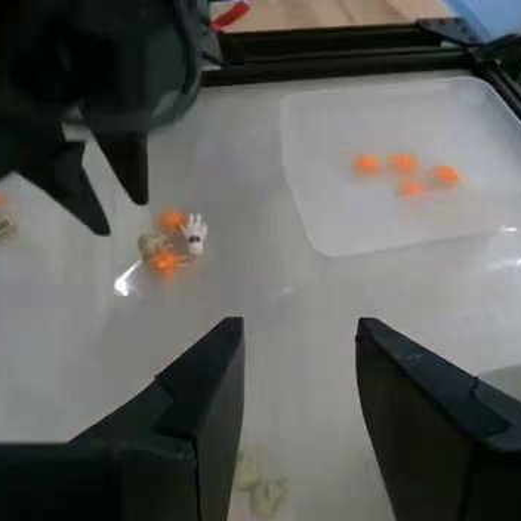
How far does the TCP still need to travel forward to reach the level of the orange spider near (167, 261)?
24.2 centimeters or so.
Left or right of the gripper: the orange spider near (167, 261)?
Left, judging by the image.
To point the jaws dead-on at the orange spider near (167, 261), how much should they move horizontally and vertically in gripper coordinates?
You'd move 8.4 centimeters left and 6.9 centimeters down.
